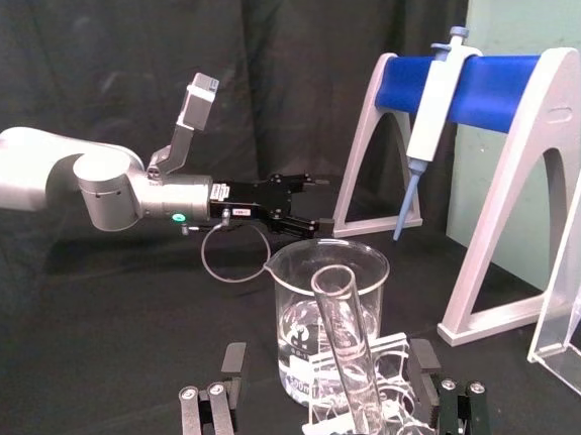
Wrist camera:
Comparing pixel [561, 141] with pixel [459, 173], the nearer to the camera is pixel [561, 141].
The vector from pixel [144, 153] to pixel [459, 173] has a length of 0.743 m.
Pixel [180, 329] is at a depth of 0.434 m.
